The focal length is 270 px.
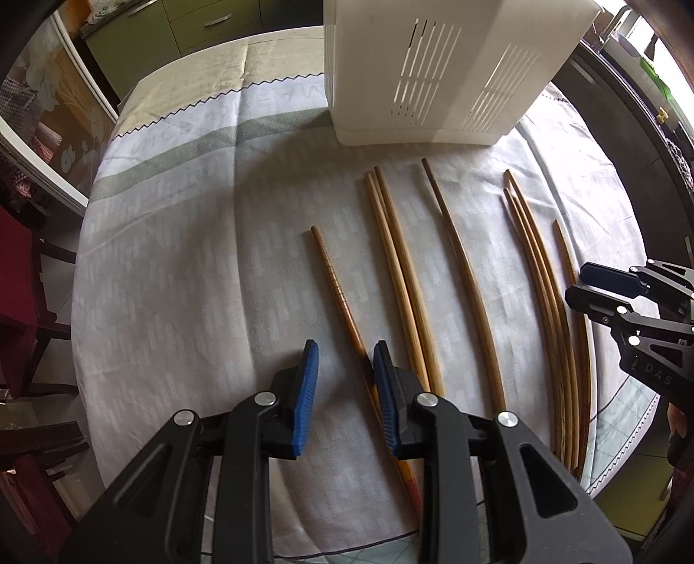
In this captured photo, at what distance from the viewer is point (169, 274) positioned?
13.2 centimetres

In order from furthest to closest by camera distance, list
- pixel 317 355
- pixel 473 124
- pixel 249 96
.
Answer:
pixel 249 96 > pixel 473 124 > pixel 317 355

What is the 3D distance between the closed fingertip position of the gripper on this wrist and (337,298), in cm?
2.8

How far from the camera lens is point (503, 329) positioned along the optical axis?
136mm

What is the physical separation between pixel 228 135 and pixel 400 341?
0.177 metres

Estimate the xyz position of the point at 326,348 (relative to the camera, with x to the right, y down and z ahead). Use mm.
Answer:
(-9, 32, 129)

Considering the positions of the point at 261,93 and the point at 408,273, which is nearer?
the point at 408,273

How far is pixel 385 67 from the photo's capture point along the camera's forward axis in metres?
0.096

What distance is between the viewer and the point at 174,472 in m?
0.044

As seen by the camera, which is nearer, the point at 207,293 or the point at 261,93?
the point at 207,293

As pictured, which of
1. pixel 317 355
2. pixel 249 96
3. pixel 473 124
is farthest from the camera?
pixel 249 96

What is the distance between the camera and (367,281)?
0.138 m

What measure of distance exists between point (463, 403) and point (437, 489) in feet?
0.314

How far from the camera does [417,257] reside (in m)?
0.143

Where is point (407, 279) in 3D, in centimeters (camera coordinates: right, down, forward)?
(3.3, -0.2, 13.8)

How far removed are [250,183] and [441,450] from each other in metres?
0.161

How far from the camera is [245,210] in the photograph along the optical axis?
0.471 feet

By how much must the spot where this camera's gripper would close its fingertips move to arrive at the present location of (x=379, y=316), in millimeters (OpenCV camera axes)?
(18, -18, 4)

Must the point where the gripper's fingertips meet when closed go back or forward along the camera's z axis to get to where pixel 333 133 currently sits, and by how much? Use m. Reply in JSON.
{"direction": "forward", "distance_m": 0.029}

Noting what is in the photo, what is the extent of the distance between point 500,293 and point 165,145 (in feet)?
0.855

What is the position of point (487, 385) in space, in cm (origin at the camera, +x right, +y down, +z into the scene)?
(8.1, 5.8, 12.8)

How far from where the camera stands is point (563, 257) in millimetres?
151

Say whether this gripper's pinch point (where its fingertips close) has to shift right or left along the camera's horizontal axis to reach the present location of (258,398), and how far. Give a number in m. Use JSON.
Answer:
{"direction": "left", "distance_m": 0.027}

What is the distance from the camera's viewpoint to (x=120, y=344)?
120 mm

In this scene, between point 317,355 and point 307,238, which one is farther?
point 307,238

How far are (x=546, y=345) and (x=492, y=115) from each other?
156 millimetres

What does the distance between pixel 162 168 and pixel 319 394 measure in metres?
0.185
